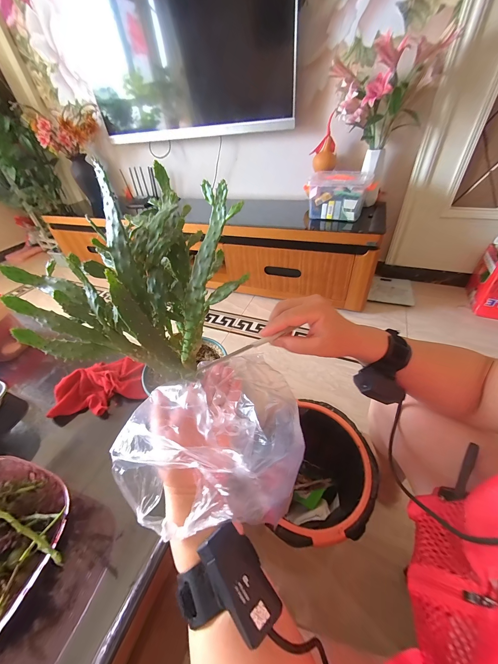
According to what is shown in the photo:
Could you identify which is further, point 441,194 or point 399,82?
point 441,194

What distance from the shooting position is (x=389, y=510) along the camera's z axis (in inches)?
26.78

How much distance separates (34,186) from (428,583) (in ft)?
9.801

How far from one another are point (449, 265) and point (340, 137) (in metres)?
0.920

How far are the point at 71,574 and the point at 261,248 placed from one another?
1.209 m

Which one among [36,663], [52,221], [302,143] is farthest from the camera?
[52,221]

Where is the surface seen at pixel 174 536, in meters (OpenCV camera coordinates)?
(-0.067, 0.183, 0.225)

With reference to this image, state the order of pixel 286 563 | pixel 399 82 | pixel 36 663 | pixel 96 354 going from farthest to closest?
pixel 399 82
pixel 286 563
pixel 36 663
pixel 96 354

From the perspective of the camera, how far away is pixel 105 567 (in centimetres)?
38.3

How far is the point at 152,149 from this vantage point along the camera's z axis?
158.1 cm

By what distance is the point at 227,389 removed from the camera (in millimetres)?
326

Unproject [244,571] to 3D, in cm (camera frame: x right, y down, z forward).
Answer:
(-0.3, 18.2, 19.2)

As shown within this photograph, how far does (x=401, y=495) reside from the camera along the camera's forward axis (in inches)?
27.18

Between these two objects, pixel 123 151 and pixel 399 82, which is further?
pixel 123 151

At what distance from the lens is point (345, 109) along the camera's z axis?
40.27 inches

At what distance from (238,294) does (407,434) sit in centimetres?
119.8

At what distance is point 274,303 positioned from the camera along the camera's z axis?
57.27 inches

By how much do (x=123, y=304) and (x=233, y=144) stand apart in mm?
1540

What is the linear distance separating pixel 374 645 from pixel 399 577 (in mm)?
139

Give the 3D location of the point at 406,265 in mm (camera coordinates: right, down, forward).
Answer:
(932, -398, 1476)

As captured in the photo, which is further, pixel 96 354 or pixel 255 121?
pixel 255 121

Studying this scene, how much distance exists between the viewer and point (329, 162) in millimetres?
1252

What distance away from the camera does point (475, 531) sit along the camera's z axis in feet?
0.858
